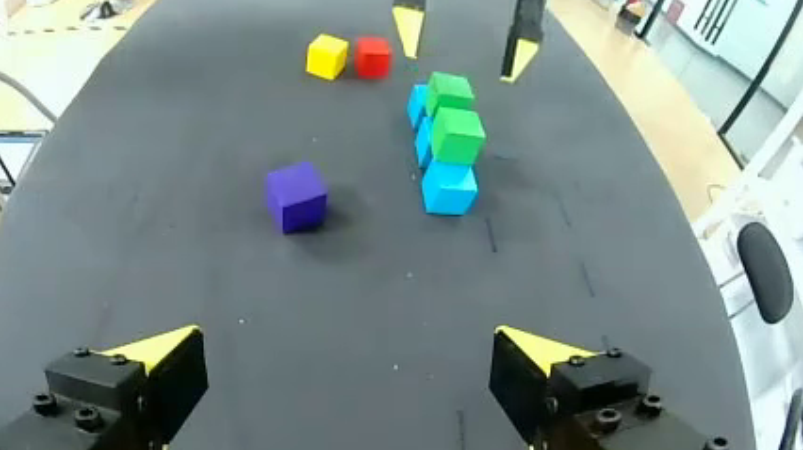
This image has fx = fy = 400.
- In terms of width, is the purple cube near (294, 187) larger than 20 millimeters?
= yep
- Which way, up or down in the image, would the yellow cube near (327, 51) have to slide to end up at the purple cube near (294, 187)?
= down
- With respect to the green cube near (457, 132), does the yellow cube near (327, 51) appear down or up in the frame?
= up
- Taking the green cube near (457, 132) as the fixed target, in which direction, right or left, must the yellow cube near (327, 51) travel within the frame?
= right
- Horizontally in the photo, is the path from the purple cube near (294, 187) to the green cube near (457, 132) to the right or to the left?
= right
